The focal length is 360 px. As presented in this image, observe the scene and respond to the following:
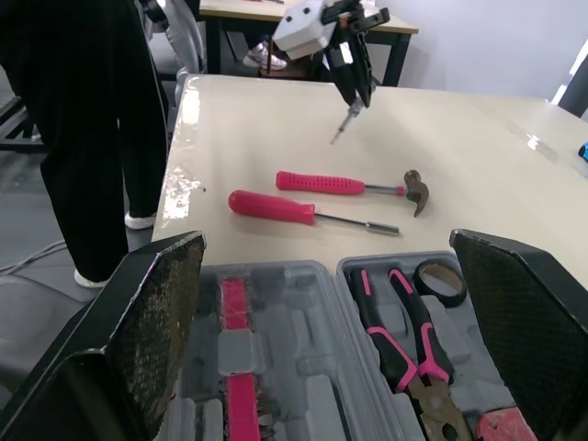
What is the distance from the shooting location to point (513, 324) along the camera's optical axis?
0.073 m

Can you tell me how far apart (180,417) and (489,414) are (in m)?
0.183

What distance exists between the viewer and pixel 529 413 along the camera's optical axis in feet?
0.227

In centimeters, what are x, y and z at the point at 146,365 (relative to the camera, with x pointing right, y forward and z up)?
(-2.6, 6.4, -2.6)

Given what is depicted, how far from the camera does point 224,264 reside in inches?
11.00

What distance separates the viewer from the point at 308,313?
0.871ft

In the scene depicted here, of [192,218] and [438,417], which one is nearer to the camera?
[438,417]

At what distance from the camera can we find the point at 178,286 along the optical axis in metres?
0.081

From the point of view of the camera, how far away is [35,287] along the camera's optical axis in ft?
1.160

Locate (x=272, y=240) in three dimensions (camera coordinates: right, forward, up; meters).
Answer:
(-0.020, 0.339, -0.018)

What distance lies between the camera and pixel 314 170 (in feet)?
1.462

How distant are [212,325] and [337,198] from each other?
0.211m

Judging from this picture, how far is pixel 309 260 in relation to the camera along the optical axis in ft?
0.957

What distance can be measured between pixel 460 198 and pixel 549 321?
403 millimetres

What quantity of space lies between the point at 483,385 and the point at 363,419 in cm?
8.8

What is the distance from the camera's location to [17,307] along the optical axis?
12.91 inches

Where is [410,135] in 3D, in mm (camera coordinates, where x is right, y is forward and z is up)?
(183, 560, 134)

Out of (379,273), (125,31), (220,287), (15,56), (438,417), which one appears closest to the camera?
(438,417)

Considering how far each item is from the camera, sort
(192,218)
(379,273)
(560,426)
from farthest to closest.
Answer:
1. (192,218)
2. (379,273)
3. (560,426)

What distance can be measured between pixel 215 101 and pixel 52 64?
45.9cm

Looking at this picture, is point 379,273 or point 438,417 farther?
point 379,273

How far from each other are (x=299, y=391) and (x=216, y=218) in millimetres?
191

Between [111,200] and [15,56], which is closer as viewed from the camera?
[15,56]
